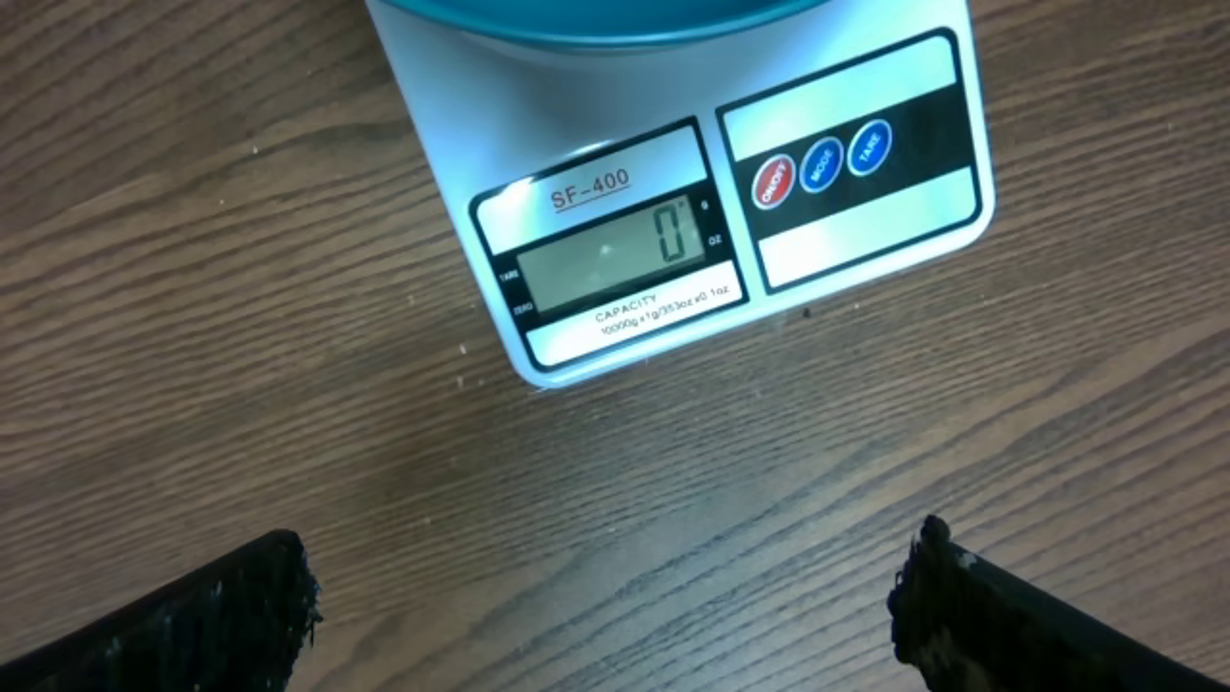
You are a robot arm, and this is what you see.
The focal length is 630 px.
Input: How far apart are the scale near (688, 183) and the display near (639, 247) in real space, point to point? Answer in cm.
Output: 2.3 centimeters.
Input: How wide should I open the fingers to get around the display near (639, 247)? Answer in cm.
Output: 1.8 centimeters.
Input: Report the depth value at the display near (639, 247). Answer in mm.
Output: 181 millimeters.
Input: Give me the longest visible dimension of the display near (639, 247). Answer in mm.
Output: 52 millimeters.
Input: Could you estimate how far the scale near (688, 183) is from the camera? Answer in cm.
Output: 17.7 centimeters.
